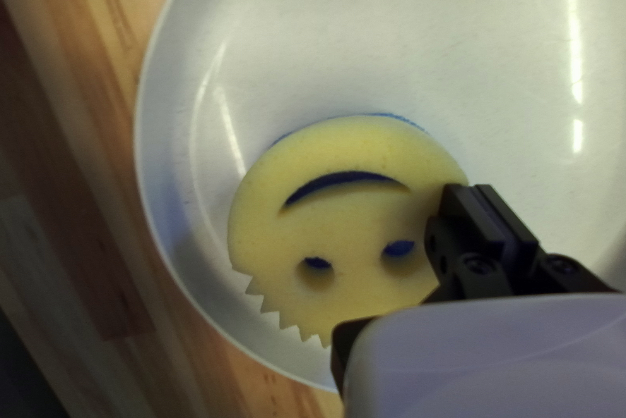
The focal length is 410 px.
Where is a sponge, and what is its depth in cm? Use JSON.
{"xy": [348, 232], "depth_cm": 16.5}
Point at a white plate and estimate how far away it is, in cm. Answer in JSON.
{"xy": [502, 78], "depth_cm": 17.8}
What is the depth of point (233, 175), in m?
0.199
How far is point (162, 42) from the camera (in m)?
0.159
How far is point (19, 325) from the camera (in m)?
0.244
